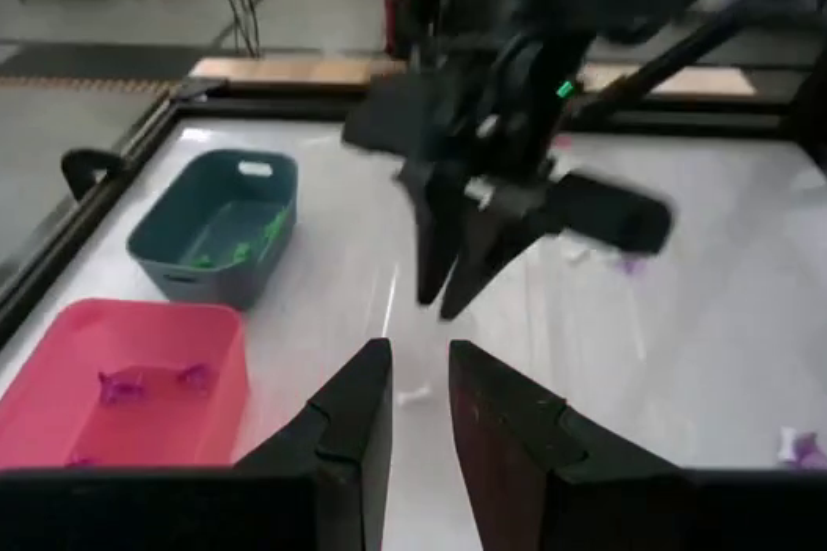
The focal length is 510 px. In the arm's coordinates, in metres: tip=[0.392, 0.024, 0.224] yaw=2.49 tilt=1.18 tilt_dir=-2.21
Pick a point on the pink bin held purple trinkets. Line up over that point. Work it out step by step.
Pink bin held purple trinkets: pixel (154, 380)
Going straight down, the gripper lands: below the image
Gap right in the image ≈ -0.177 m
Gap up in the image ≈ 0.149 m
Image right, in the arm's axes = (cos(yaw), sin(yaw)) = (cos(2.49), sin(2.49)) = (-0.795, 0.606)
Image up, in the arm's axes = (-sin(yaw), cos(yaw)) = (-0.606, -0.795)
Move = gap right × image right + gap up × image up = -0.177 × (-0.795, 0.606) + 0.149 × (-0.606, -0.795) = (0.050, -0.226) m
New position = tip + move = (0.392, 0.024) + (0.050, -0.226) = (0.442, -0.202) m
Distance to move = √(0.050² + (-0.226)²) = 0.231 m
Lined up already (within 0.02 m)? 0.231 ≥ 0.02, so no
